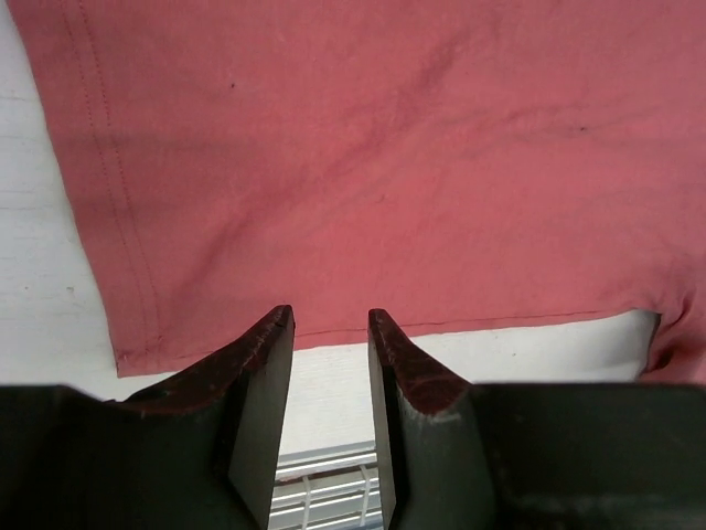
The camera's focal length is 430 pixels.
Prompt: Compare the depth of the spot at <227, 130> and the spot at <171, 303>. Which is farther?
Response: The spot at <171, 303>, I'd say.

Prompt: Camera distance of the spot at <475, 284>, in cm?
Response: About 27.2 centimeters.

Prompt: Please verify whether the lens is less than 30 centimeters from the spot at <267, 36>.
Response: yes

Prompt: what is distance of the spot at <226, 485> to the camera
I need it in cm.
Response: Depth: 7.4 centimeters.

